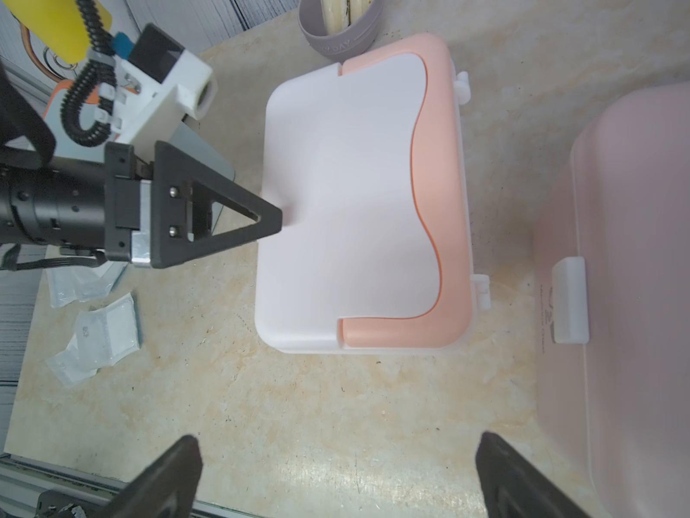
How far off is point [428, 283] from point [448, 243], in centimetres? They're about 2.5 centimetres apart.
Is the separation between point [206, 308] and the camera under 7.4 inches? no
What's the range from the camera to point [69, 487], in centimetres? The depth is 42.1 centimetres.
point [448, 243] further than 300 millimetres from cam no
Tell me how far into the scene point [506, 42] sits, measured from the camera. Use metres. 0.351 metres, roughly.
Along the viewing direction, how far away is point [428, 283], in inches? Estimated at 6.6 inches.
